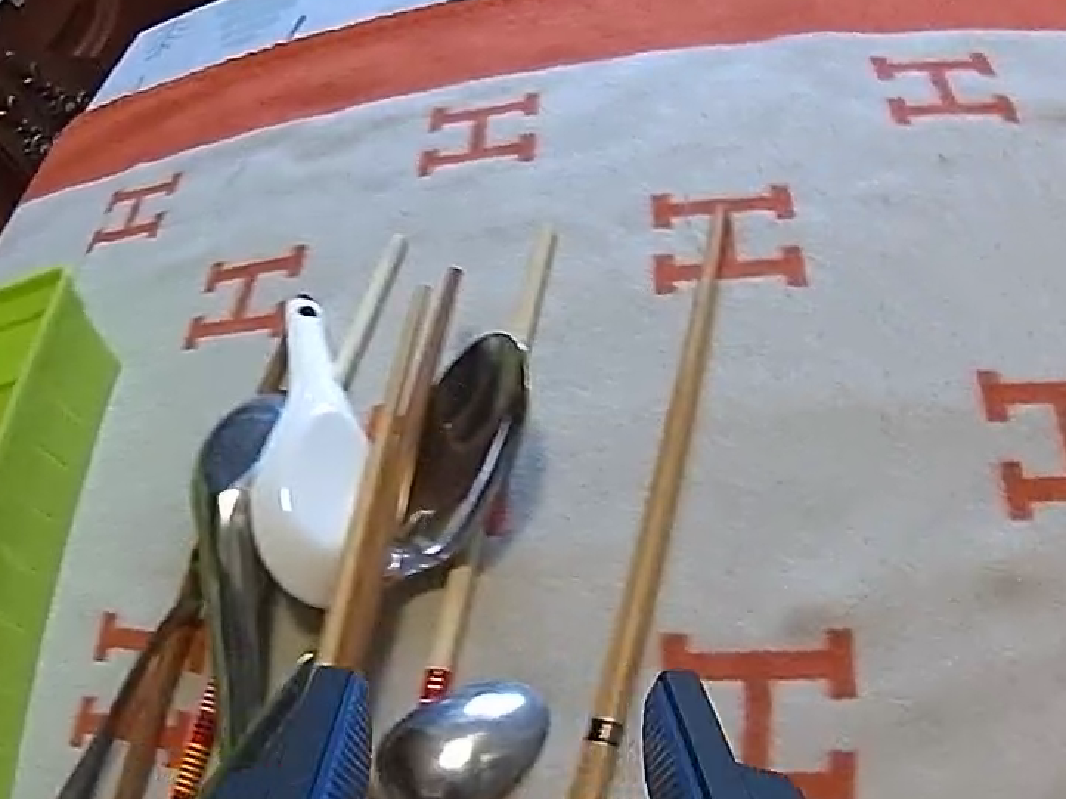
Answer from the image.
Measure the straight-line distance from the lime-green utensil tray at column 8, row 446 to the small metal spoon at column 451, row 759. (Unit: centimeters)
17.9 centimeters
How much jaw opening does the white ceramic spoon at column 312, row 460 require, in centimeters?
2.8 centimeters
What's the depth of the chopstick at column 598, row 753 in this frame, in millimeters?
200 millimeters
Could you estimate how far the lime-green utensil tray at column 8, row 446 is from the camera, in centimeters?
26.5 centimeters
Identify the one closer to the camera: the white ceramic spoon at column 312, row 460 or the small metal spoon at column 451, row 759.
The small metal spoon
